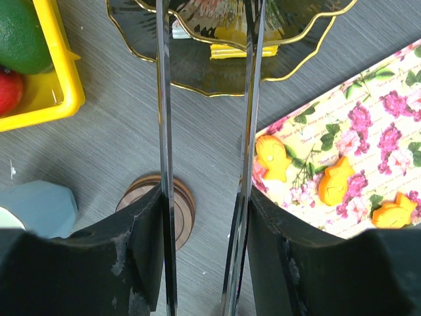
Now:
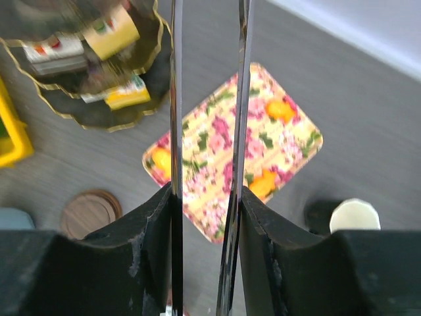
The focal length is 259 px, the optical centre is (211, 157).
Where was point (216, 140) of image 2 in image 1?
[348, 138]
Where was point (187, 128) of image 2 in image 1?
[312, 112]
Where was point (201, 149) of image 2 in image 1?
[324, 147]
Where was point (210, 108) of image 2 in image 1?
[353, 89]
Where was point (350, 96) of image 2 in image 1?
out of view
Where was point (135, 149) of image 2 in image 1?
[231, 127]
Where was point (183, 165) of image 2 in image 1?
[293, 165]
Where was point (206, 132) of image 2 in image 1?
[337, 124]
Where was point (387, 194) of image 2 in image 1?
out of view
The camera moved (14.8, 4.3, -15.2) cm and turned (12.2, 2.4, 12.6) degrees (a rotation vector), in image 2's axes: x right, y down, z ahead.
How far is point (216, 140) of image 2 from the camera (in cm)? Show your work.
Match in image 1: (348, 138)
Lens distortion: small
With the camera's turn undone = (348, 138) rotated by (-12.2, -2.4, -12.6) degrees = (333, 165)
Disparity in x = 333 - 216 = 117 px
Pixels from centre = 333 - 211 = 122 px
Depth = (focal length * move right - pixels from centre * move ahead) / disparity = (259 * 14.8 - 122 * (-15.2)) / 117 = (3833.2 - (-1854.4)) / 117 = 5687.6 / 117 = 48.6 cm
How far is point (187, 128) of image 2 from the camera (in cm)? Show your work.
Match in image 1: (312, 112)
Lens distortion: small
With the camera's turn undone = (312, 112) rotated by (-12.2, -2.4, -12.6) degrees = (292, 148)
Disparity in x = 292 - 187 = 105 px
Pixels from centre = 292 - 211 = 81 px
Depth = (focal length * move right - pixels from centre * move ahead) / disparity = (259 * 14.8 - 81 * (-15.2)) / 105 = (3833.2 - (-1231.2)) / 105 = 5064.4 / 105 = 48.2 cm
